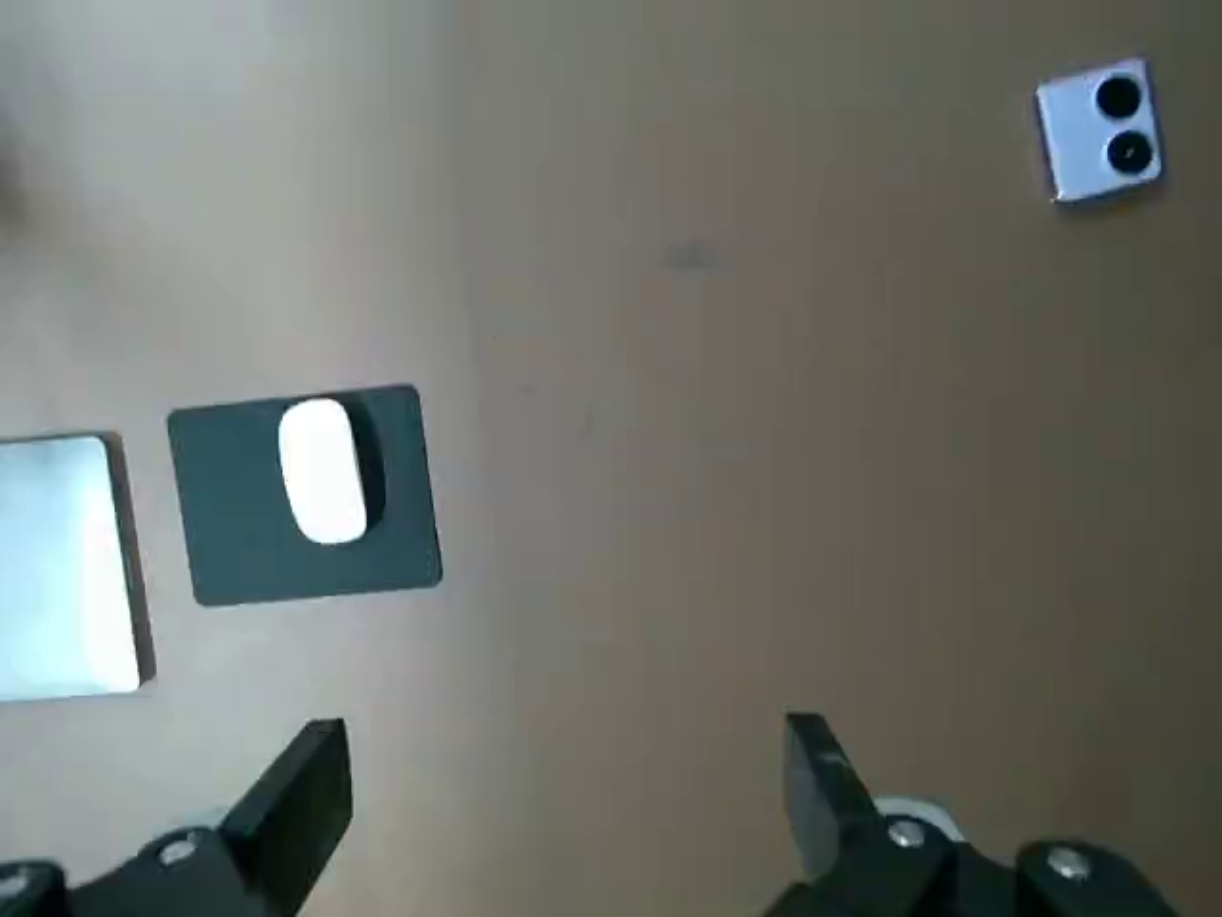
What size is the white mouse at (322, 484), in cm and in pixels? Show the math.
Real size ≈ 11.5 cm
Opposite edges: (308, 399), (333, 542)
Size in pixels = √((333 − 308)² + (542 − 399)²) = 145 px
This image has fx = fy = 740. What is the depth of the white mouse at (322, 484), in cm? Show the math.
Depth = focal length × real size ÷ size in pixels = 740 × 11.5 ÷ 145 = 58.7 cm
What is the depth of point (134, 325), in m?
0.59
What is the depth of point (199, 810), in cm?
62.5
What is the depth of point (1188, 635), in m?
0.58
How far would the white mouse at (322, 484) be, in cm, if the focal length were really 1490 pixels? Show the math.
Depth = focal length × real size ÷ size in pixels = 1490 × 11.5 ÷ 145 = 118.2 cm
